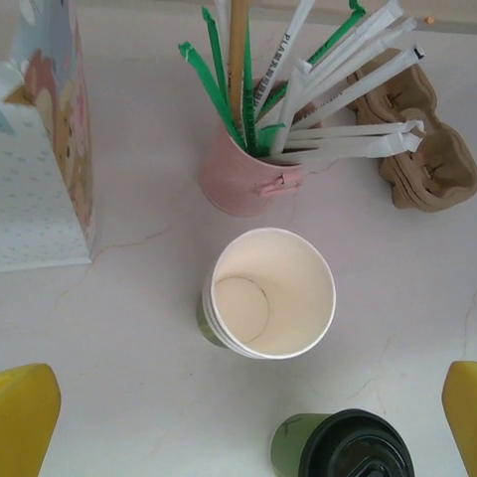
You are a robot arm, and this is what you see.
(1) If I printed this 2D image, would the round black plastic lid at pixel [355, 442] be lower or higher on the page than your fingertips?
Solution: In the 2D image, the round black plastic lid at pixel [355, 442] appears lower than the fingertips.
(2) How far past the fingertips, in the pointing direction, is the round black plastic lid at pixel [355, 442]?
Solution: Approximately 11.1 cm.
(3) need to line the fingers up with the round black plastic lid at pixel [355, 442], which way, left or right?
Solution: Pretty sure it's right.
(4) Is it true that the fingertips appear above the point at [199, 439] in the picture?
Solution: Yes.
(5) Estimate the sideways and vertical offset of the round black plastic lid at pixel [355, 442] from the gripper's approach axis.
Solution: Move the gripper 7.4 cm right and 17.1 cm down.
